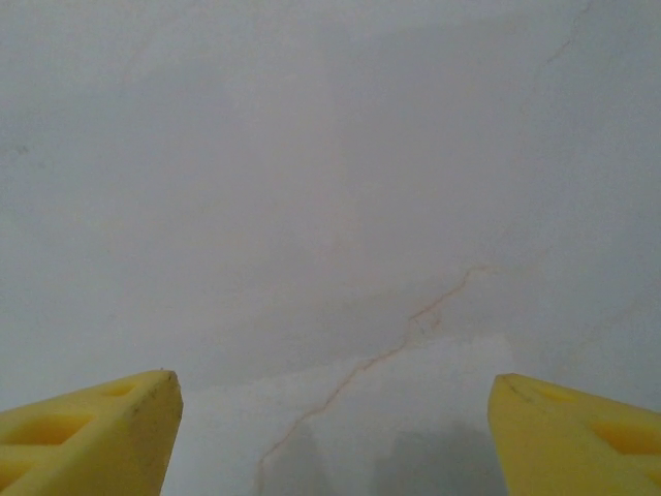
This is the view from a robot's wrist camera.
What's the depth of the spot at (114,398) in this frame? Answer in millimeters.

Depth: 77 mm.

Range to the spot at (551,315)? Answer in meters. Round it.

Around 0.14 m.

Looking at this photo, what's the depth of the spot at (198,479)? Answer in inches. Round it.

The spot at (198,479) sits about 5 in away.

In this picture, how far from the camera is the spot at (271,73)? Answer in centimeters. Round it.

23 cm from the camera.

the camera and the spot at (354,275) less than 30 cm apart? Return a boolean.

true

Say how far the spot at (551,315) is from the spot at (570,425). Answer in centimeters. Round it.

Somewhere around 8 cm.

